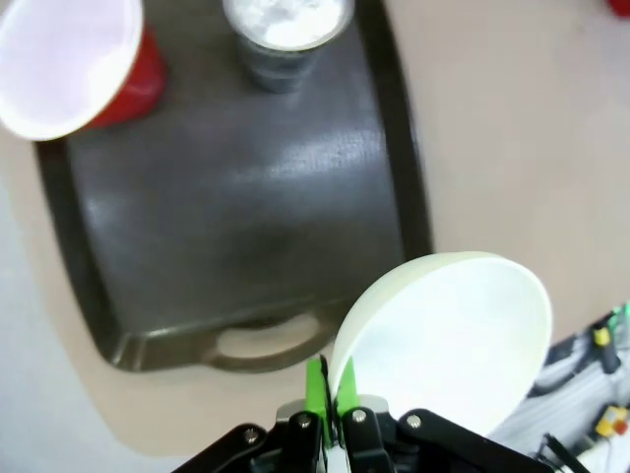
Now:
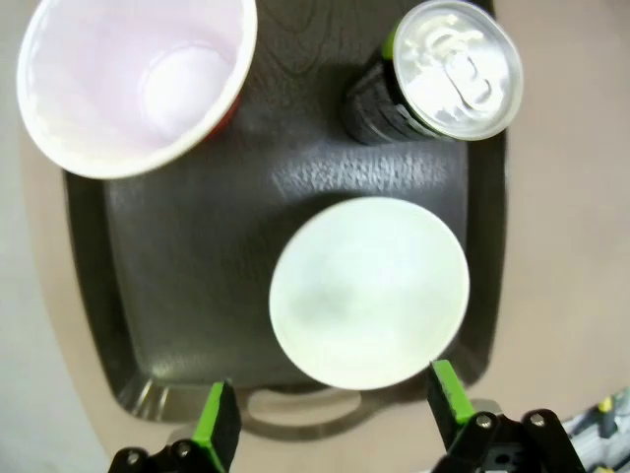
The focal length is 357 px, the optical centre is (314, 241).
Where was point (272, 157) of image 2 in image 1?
[200, 118]
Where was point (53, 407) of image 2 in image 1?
[55, 386]
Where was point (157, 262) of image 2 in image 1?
[120, 226]
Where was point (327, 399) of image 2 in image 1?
[289, 331]
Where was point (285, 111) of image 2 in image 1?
[205, 80]
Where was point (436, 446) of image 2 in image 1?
hidden
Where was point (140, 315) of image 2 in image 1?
[114, 277]
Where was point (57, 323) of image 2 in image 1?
[48, 301]
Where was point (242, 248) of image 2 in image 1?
[188, 200]
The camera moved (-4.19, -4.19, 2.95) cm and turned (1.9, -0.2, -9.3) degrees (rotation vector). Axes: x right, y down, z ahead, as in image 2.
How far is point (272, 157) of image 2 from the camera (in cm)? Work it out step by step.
In image 1: (200, 118)
Lens distortion: too large to triangulate
Estimated depth ≈ 21.5 cm
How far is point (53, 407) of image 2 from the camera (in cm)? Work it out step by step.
In image 1: (55, 386)
Lens distortion: too large to triangulate
Estimated depth ≈ 24.2 cm
